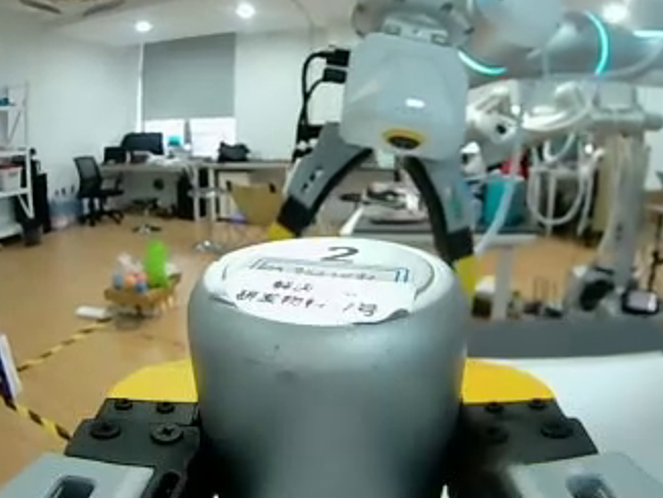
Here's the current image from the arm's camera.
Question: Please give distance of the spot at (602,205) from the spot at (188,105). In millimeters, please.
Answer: 4999 millimeters

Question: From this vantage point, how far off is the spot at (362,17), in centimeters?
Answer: 28.6 centimeters

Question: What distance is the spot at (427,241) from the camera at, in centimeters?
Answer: 142.1 centimeters

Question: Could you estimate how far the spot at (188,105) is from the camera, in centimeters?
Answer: 515.8 centimeters

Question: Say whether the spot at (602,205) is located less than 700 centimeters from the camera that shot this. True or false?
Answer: true

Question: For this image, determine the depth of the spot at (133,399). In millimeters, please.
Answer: 83 millimeters

